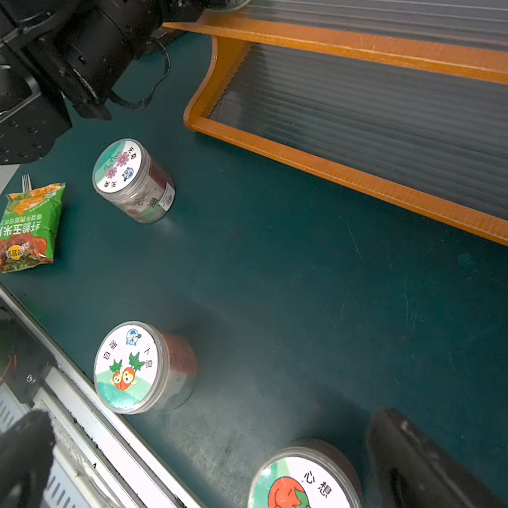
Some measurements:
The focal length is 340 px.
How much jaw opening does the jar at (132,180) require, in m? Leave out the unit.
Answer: 0.078
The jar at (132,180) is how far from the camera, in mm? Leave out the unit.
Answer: 433
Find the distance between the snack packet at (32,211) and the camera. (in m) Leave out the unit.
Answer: 0.563
